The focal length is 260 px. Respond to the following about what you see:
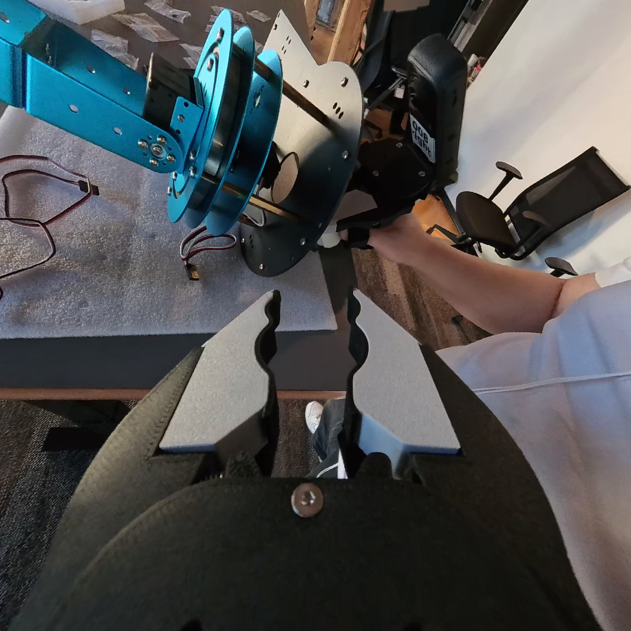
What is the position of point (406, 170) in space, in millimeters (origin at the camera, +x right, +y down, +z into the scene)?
(85, -135, 247)

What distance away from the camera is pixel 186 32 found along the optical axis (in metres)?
0.44

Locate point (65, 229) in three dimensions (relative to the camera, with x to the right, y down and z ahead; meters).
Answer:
(-0.194, -0.067, 0.205)

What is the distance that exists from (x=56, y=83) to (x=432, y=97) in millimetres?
213

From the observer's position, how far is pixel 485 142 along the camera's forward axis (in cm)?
248.7

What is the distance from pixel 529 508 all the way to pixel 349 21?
3236 mm

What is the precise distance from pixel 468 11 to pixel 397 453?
5801 millimetres

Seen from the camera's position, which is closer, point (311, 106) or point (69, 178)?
point (311, 106)

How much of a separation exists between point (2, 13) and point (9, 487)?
4.167 ft

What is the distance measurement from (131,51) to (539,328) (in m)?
0.65

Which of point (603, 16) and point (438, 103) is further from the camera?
point (603, 16)

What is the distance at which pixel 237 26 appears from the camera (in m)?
0.53

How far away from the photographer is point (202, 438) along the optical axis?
6.5cm

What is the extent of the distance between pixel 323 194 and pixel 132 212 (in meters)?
0.18

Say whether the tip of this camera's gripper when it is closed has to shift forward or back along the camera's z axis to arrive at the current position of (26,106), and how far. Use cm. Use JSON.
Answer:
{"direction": "back", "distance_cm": 3.0}

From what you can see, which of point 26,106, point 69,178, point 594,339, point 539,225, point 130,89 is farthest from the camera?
point 539,225

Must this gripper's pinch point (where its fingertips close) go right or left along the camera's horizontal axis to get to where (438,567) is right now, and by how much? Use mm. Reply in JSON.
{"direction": "right", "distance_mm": 20}

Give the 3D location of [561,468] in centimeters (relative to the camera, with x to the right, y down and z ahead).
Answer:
(15.9, 9.9, 17.2)

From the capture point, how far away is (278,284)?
9.85 inches

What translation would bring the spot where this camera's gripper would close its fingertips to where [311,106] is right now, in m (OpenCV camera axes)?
(-0.002, -0.122, 0.020)

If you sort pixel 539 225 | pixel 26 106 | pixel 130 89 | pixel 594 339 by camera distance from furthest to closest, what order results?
pixel 539 225, pixel 594 339, pixel 130 89, pixel 26 106

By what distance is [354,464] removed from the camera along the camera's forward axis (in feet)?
0.88

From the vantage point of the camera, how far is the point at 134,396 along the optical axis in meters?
0.18

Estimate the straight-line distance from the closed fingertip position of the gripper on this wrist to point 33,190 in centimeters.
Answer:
24.8

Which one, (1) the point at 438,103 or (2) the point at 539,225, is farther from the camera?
(2) the point at 539,225

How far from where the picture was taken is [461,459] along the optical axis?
0.06 meters

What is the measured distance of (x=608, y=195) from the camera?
1560mm
